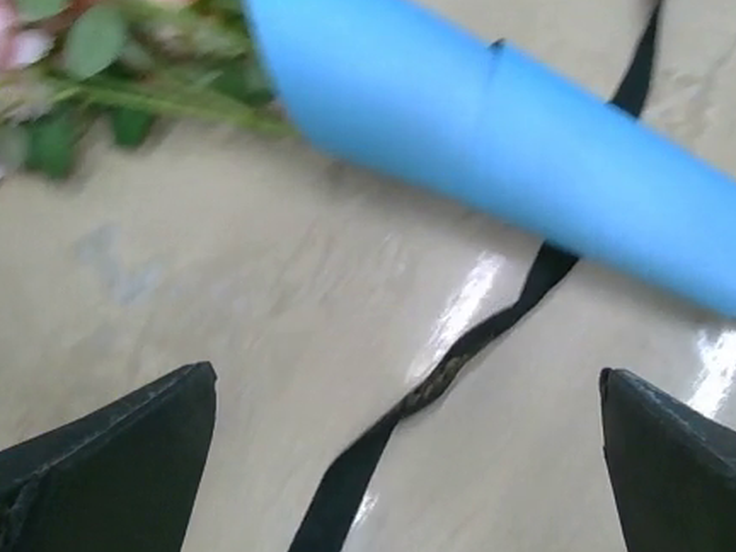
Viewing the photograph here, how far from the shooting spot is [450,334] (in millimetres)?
369

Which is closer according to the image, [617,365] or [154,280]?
[617,365]

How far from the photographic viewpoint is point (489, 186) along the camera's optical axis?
334mm

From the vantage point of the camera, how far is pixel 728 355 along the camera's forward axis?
1.122 feet

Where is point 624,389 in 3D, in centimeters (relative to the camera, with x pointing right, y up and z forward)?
(5.1, -2.2, 12.6)

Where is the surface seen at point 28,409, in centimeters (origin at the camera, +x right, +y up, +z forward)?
(-19.0, -7.5, 39.3)

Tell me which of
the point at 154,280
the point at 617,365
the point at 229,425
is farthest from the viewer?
the point at 154,280

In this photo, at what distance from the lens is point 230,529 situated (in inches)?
14.16

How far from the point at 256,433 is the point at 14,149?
0.223m

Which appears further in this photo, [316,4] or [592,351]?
[592,351]

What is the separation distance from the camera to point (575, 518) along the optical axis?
1.095 ft

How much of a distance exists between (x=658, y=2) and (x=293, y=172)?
0.825ft

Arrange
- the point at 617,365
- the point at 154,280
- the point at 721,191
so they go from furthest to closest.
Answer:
the point at 154,280 → the point at 617,365 → the point at 721,191

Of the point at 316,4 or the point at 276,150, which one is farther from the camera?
the point at 276,150

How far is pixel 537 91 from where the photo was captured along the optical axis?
32.4 centimetres

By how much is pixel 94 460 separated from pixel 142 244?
1.074 feet

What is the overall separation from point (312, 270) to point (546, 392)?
14.9 cm

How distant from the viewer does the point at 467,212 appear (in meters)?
0.385

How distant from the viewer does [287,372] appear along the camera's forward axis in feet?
1.238

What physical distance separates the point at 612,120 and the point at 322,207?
0.564 ft

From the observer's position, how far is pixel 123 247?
41.2 cm

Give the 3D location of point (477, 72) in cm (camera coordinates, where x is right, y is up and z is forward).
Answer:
(5.5, 10.1, 32.5)

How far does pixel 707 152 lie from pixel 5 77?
1.334ft
